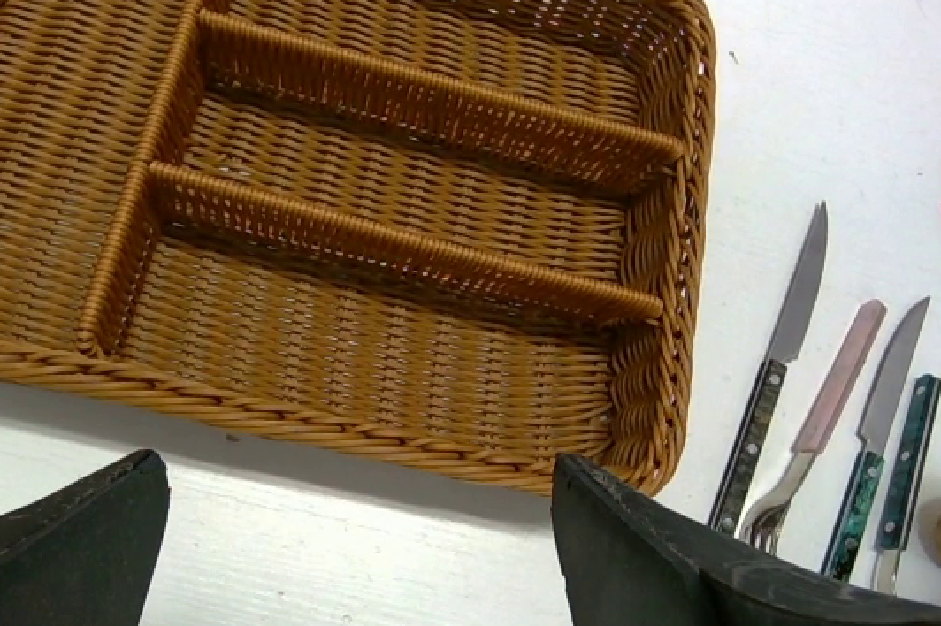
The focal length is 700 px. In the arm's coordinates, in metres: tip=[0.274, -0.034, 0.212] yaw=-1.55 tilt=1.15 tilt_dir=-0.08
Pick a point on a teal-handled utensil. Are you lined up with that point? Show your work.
Teal-handled utensil: at (892, 375)
Going straight down, the gripper lands at: (285, 524)
Gap right in the image ~ 0.368 m
Gap up in the image ~ 0.096 m
Image right, in the arm's axes = (cos(yaw), sin(yaw)) = (cos(-1.55), sin(-1.55)) = (0.021, -1.000)
Image up, in the arm's axes = (-sin(yaw), cos(yaw)) = (1.000, 0.021)
Move = gap right * image right + gap up * image up = 0.368 * (0.021, -1.000) + 0.096 * (1.000, 0.021) = (0.104, -0.366) m
Target = tip + move = (0.274, -0.034) + (0.104, -0.366) = (0.378, -0.400) m
Length of the move = sqrt(0.104**2 + (-0.366)**2) = 0.380 m
Lined up (within 0.02 m)? 0.380 >= 0.02, so no
